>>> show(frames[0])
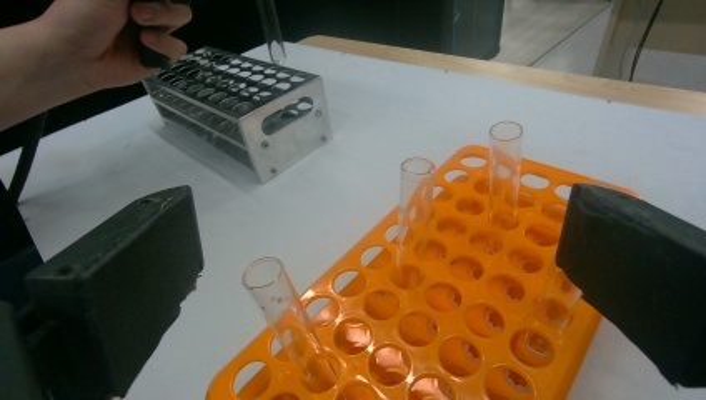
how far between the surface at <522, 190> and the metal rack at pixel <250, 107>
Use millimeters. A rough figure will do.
Just about 238 mm.

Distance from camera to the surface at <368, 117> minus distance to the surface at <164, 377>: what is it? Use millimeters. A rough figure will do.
Approximately 212 mm.

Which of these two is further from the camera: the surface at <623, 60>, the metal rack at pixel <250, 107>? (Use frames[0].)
The surface at <623, 60> is more distant.

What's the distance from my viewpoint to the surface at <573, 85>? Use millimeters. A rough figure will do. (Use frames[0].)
About 467 mm.

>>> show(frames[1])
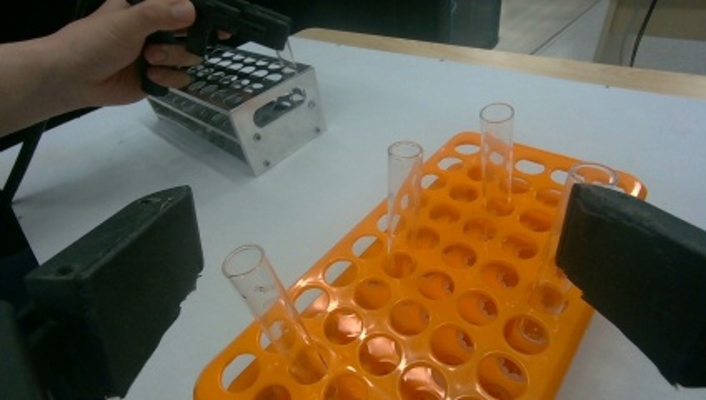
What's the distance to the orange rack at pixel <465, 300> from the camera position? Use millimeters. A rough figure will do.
Looks like 175 mm.

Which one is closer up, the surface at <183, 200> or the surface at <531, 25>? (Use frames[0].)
the surface at <183, 200>

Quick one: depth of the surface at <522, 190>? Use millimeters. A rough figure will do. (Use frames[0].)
About 234 mm from the camera.

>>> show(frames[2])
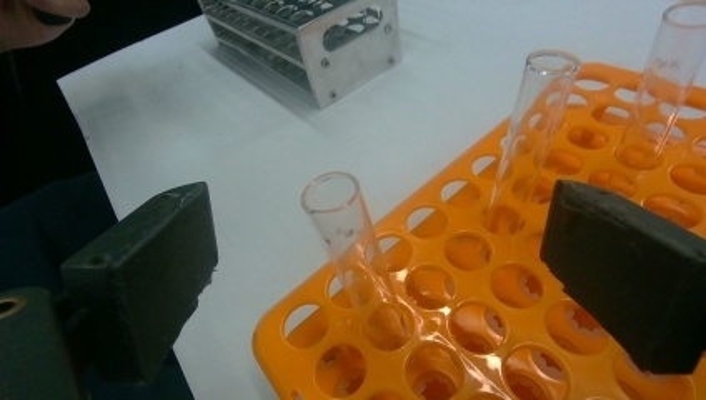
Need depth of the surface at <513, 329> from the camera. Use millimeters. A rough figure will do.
125 mm, roughly.

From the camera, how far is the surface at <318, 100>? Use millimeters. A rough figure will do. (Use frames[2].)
It's about 318 mm away.

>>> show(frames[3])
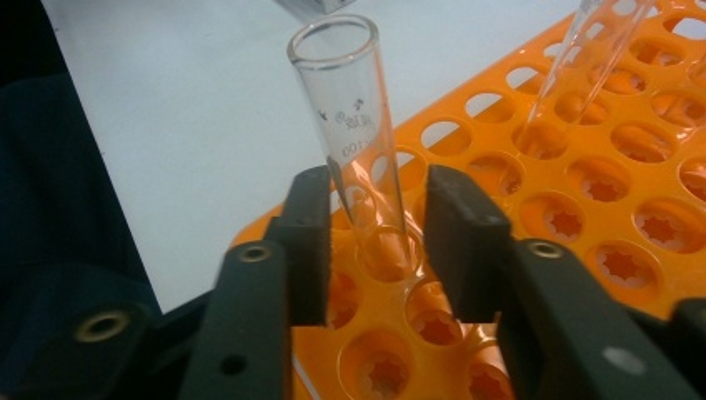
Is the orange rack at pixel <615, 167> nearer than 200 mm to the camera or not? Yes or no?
Yes

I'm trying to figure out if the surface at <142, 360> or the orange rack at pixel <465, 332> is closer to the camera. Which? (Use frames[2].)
The surface at <142, 360>, it seems.

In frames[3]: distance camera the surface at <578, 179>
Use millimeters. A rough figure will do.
Roughly 118 mm from the viewpoint.

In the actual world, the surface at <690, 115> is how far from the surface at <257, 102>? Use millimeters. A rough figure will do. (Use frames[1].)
Around 389 mm, point to point.

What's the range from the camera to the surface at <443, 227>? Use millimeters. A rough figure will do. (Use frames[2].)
162 mm from the camera.

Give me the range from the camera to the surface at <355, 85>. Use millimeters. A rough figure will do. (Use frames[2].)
About 334 mm from the camera.

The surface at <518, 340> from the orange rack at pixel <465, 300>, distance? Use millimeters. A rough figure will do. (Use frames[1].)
28 mm or so.

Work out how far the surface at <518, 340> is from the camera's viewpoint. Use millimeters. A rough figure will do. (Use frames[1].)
It's 157 mm away.

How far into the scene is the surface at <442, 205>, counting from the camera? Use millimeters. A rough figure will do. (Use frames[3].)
Around 86 mm.

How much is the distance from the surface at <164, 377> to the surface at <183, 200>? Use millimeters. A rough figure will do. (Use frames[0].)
It's about 199 mm.

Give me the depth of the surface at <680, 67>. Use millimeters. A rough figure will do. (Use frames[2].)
It's roughly 120 mm from the lens.

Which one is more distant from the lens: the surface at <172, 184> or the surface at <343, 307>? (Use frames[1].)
The surface at <172, 184>, by depth.

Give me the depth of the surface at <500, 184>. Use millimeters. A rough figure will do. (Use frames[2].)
The surface at <500, 184> sits about 143 mm away.

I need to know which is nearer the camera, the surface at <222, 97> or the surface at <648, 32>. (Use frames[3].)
The surface at <648, 32> is closer.

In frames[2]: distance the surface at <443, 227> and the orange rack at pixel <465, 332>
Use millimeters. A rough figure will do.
approx 48 mm

